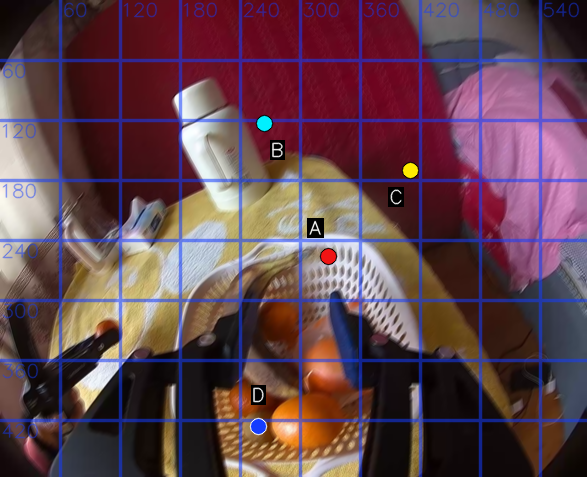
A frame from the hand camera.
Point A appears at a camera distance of 19.0 centimetres.
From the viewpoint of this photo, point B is 79.2 centimetres away.
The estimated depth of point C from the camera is 84.8 centimetres.
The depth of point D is 11.0 centimetres.
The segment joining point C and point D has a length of 101.0 centimetres.
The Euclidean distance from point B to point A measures 77.7 centimetres.
